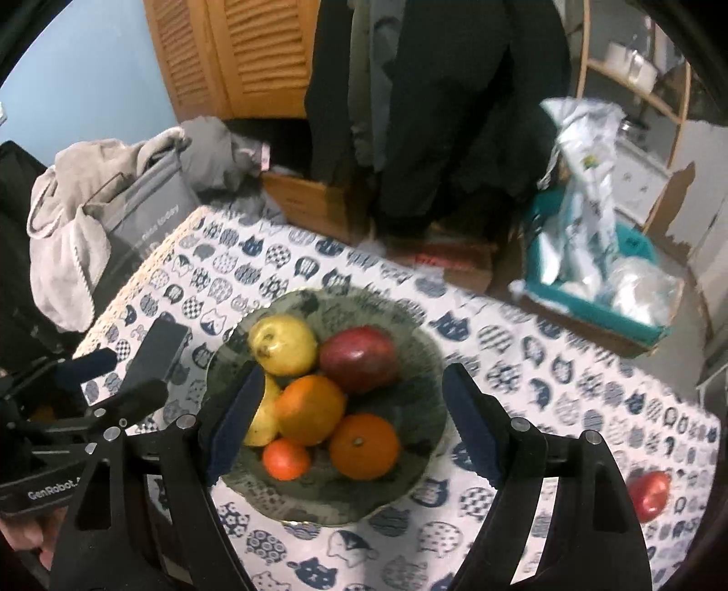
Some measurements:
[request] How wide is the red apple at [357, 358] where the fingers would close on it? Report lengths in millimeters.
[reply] Close to 70 mm.
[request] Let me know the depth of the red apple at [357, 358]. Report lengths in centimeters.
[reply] I'd estimate 24.2 cm.
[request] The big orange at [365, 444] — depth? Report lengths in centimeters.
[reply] Depth: 20.5 cm.
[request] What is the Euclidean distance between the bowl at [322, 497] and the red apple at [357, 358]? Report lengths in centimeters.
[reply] Somewhere around 14.9 cm.
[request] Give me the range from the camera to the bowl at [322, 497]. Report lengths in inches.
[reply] I'd say 8.7 in.
